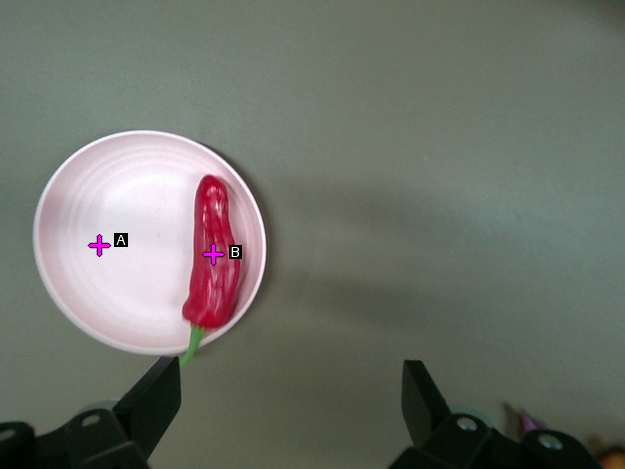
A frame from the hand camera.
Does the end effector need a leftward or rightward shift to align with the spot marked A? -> From what I can see, left.
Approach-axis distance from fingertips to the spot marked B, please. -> About 160 mm, forward only.
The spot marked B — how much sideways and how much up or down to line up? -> About 77 mm left and 35 mm up.
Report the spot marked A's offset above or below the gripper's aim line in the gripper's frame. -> Just 39 mm up.
